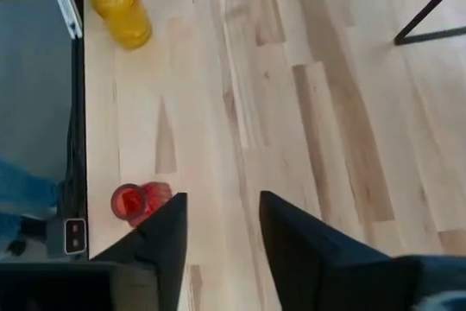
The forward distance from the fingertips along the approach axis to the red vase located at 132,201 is 155 millimetres.
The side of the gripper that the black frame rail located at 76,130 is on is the left.
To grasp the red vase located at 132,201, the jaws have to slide left.
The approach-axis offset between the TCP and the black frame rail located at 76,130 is 317 millimetres.
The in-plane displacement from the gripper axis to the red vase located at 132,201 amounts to 77 millimetres left and 88 millimetres down.
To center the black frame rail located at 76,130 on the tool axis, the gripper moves 197 millimetres left and 57 millimetres down.
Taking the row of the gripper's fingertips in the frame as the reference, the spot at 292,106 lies above it.
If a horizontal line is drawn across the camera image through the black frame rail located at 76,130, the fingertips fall below it.
